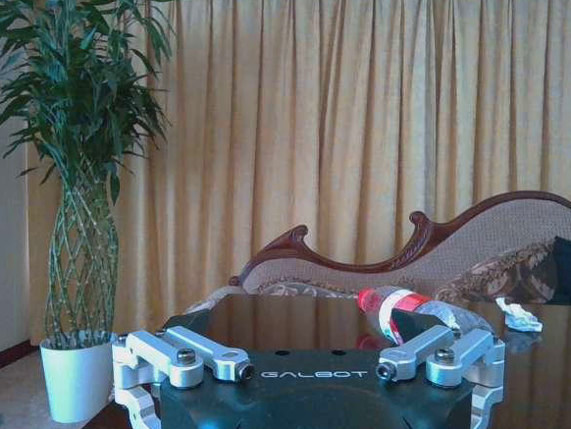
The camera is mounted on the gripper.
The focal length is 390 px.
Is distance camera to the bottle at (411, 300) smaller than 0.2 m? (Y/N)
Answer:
N
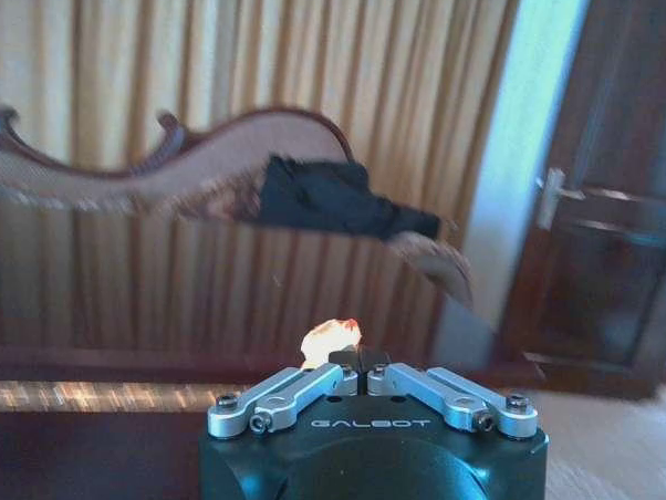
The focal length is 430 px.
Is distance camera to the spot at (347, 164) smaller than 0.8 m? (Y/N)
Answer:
N
